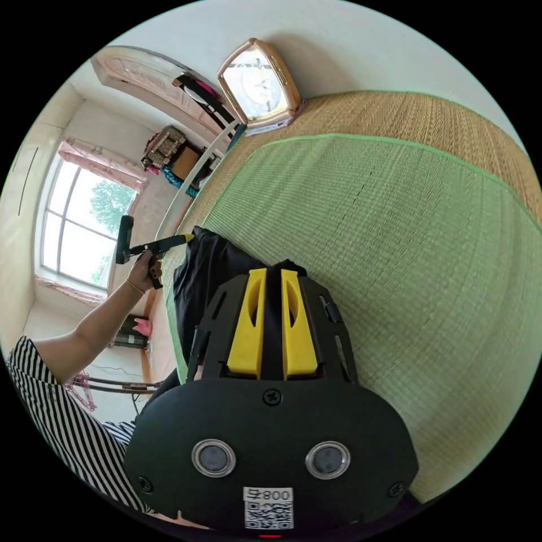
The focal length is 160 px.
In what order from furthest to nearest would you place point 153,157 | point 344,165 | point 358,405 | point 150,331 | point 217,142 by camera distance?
point 150,331, point 153,157, point 217,142, point 344,165, point 358,405

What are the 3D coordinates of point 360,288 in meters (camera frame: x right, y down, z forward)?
(0.106, 0.013, 0.163)

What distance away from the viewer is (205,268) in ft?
1.105

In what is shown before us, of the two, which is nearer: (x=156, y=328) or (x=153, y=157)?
(x=153, y=157)

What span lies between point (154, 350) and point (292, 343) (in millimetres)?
3363

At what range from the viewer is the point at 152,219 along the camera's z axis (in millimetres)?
2143

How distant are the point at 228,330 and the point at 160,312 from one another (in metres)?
3.116

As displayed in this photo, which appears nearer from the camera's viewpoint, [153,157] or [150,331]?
[153,157]

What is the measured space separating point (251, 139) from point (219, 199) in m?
0.317

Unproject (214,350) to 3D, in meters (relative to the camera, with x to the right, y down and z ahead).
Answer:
(-0.025, 0.033, 0.064)

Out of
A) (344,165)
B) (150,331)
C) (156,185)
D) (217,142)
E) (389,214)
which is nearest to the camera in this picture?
(389,214)

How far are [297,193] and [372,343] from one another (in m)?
0.262

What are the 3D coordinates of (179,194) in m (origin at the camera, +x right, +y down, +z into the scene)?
(-0.445, -0.411, 0.649)

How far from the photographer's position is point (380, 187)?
16.3cm

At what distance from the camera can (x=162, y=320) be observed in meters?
2.248

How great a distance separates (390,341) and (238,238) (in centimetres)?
33.3

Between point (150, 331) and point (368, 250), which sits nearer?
point (368, 250)

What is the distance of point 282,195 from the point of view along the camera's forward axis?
0.292 m

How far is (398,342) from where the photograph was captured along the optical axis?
12.0 cm

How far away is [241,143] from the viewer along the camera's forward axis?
569 mm

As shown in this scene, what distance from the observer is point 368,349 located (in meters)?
0.139

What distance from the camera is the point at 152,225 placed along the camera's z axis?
7.234ft

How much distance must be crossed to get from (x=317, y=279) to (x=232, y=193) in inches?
15.34
